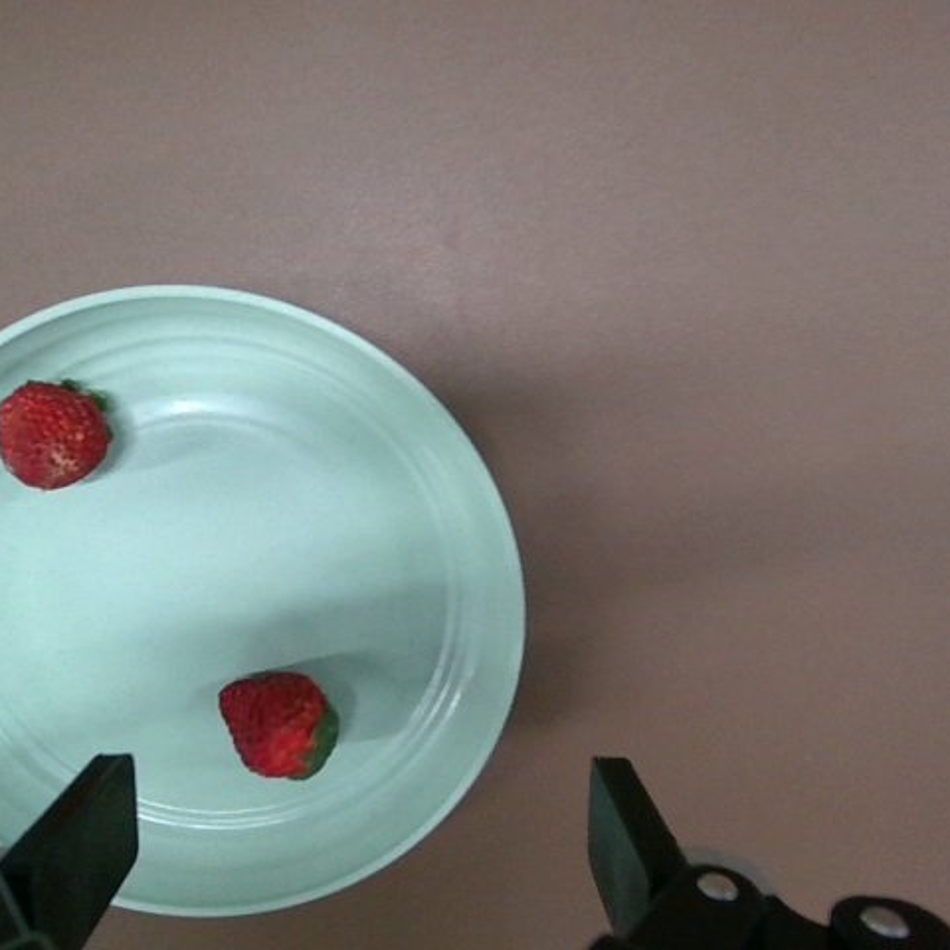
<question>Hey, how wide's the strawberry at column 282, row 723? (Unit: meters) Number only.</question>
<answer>0.031</answer>
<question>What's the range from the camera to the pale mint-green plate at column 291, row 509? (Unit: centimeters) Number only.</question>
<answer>23.8</answer>
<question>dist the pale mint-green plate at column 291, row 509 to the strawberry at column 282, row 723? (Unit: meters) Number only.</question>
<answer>0.065</answer>
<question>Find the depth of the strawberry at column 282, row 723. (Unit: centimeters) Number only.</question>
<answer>23.2</answer>
